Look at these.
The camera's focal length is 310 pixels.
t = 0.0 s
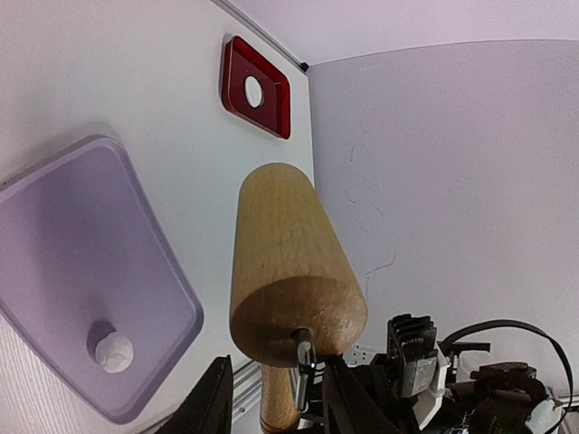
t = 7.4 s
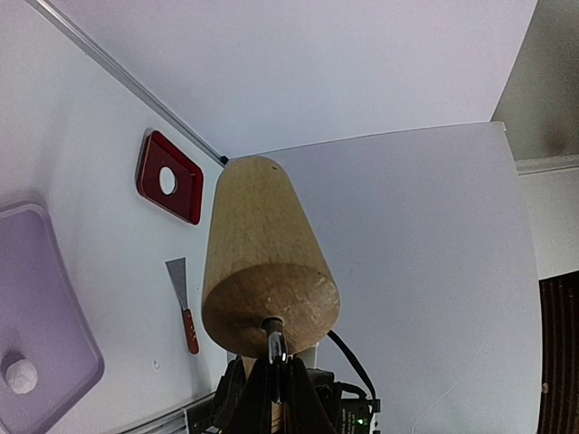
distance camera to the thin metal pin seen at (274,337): 8.4 cm
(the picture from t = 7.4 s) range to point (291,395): 6.9 cm
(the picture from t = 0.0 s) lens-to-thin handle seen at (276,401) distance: 17.1 cm
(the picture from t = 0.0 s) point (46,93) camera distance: 24.4 cm
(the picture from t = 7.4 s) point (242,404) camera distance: 6.5 cm
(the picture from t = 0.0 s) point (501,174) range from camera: 66.8 cm
